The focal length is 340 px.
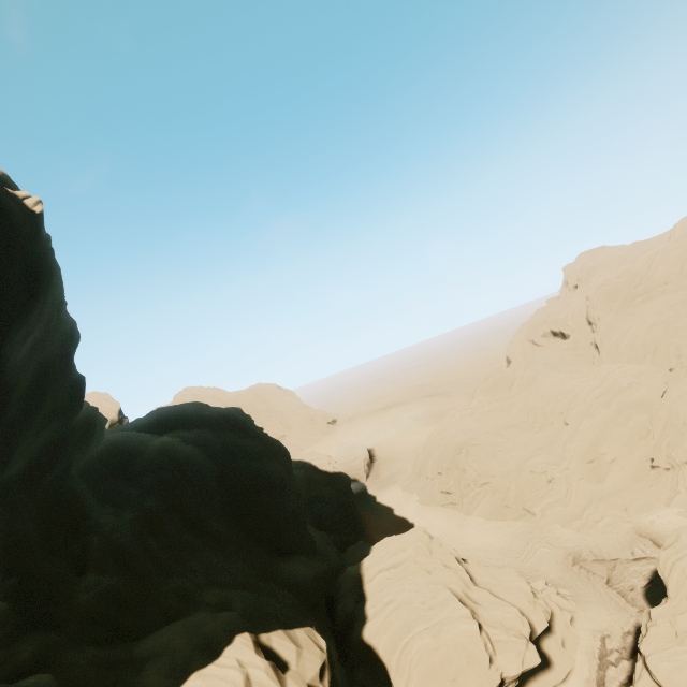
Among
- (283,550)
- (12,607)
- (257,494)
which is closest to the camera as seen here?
(12,607)

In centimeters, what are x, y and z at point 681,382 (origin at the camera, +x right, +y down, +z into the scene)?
(3787, 439, 3853)

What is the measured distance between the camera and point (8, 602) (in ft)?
46.0

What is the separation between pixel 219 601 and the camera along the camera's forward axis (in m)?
17.9

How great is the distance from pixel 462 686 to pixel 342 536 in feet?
93.6

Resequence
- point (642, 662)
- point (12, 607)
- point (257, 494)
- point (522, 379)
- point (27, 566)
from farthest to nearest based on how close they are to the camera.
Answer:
point (522, 379) > point (257, 494) > point (642, 662) > point (27, 566) > point (12, 607)

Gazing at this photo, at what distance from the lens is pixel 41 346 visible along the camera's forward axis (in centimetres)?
1700

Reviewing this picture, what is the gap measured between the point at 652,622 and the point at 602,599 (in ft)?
38.7

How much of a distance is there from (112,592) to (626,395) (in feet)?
163

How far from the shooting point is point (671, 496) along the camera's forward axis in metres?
35.3

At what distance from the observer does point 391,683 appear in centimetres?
2034

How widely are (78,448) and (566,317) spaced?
2639 inches

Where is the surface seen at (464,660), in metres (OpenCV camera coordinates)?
(6.38, 16.75, 18.14)

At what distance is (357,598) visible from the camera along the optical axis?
2605 cm

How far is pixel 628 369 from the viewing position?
42.6 metres

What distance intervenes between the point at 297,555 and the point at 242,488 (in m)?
7.69

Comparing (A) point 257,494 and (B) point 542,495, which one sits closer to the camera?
(A) point 257,494

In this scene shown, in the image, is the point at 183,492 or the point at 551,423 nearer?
the point at 183,492

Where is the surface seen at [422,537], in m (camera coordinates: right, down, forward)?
(6.34, 15.57, 27.61)

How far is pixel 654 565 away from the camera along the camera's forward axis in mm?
30547

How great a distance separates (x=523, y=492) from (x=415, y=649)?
29884 millimetres

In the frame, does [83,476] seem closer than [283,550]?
Yes

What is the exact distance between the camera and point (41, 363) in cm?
1745
